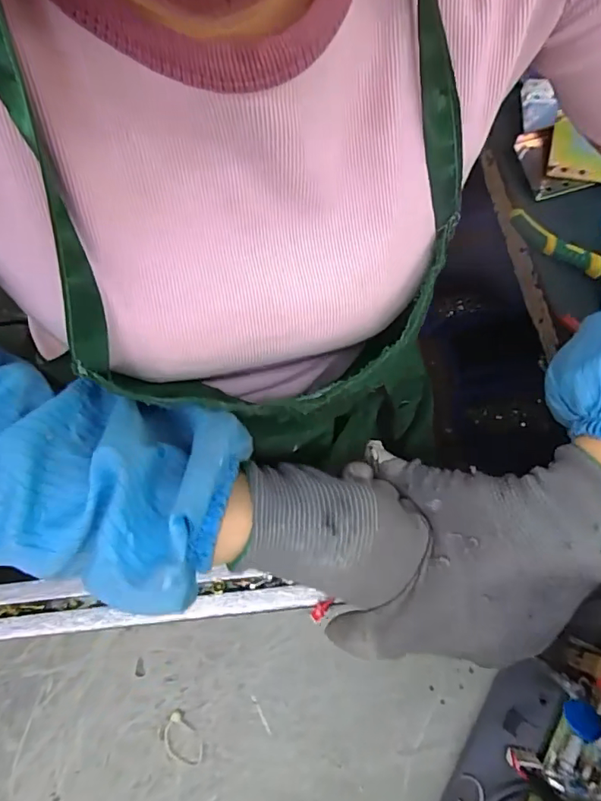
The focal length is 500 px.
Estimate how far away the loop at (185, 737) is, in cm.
33.8
